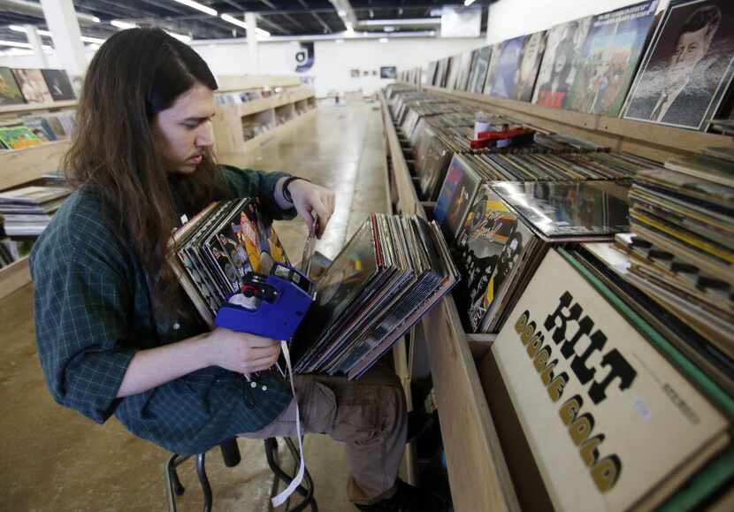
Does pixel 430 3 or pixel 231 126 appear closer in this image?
pixel 231 126

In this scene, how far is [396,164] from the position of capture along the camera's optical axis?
7.72 feet

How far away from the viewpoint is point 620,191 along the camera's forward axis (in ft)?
2.78

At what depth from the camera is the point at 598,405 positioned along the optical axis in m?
0.41

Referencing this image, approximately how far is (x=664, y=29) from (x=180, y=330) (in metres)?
1.52

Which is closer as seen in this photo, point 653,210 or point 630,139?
point 653,210

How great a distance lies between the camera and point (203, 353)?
0.70 meters

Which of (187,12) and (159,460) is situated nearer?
(159,460)

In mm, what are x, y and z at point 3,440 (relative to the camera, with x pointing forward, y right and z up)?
(1477, -1501, -762)

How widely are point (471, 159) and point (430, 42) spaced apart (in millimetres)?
20071

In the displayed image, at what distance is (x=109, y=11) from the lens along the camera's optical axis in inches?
444

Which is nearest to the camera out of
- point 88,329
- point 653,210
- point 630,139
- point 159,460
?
point 653,210

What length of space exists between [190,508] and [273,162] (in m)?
5.20

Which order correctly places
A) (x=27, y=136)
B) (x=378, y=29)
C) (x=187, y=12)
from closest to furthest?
(x=27, y=136), (x=187, y=12), (x=378, y=29)

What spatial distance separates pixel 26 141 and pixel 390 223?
3114 mm

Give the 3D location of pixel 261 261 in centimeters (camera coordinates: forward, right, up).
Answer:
(91, -27, -1)

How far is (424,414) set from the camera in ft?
4.10

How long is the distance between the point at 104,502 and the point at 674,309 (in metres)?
1.75

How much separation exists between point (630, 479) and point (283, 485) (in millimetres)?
1324

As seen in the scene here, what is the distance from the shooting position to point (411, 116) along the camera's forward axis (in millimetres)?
2951

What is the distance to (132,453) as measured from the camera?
144 cm

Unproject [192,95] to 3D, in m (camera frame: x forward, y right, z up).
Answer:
(0.82, -0.40, 0.37)

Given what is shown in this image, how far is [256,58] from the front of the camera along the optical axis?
466 inches
